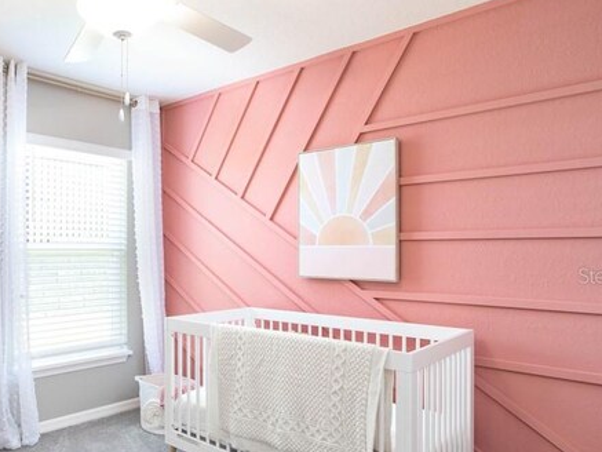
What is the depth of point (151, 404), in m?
3.029
